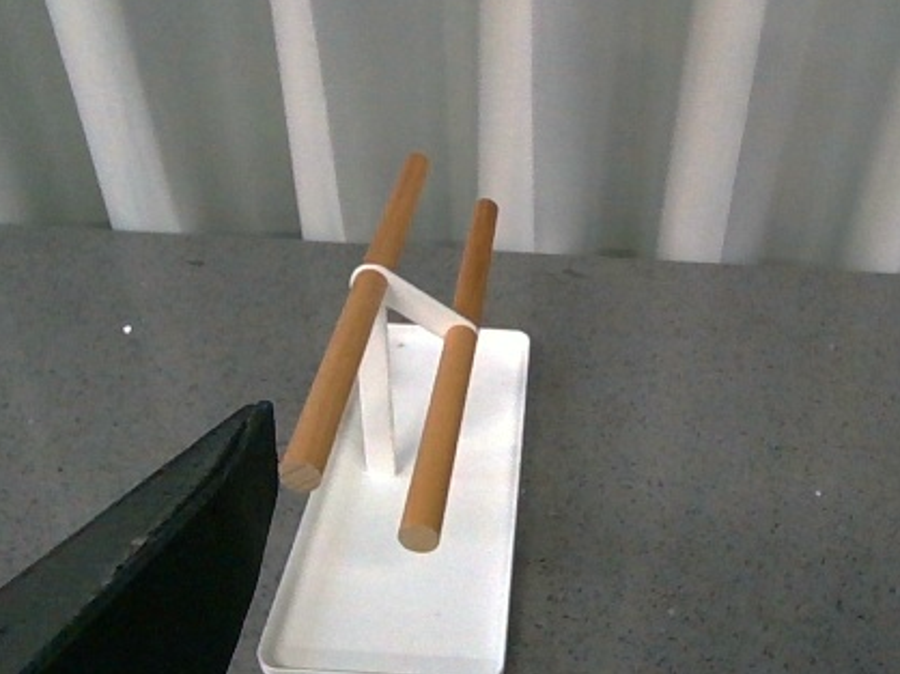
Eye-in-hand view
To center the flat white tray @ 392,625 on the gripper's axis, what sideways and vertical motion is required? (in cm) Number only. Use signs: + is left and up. (7.7, -27.4)
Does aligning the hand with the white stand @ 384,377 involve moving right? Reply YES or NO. NO
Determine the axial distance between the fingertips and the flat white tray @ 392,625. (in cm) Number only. 18.0
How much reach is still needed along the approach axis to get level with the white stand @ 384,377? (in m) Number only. 0.267
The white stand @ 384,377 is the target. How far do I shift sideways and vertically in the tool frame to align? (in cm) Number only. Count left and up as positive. (8.8, -19.8)
